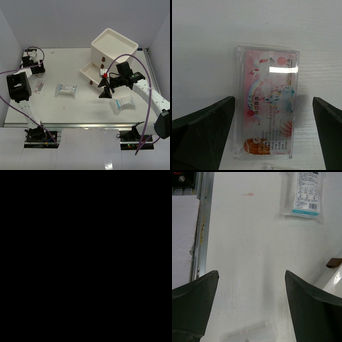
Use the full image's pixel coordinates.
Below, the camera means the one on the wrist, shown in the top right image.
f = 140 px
Euclidean distance, fingertips → the pink sachet at (267, 108) (metres)? Roughly is fine.
Answer:
around 0.01 m
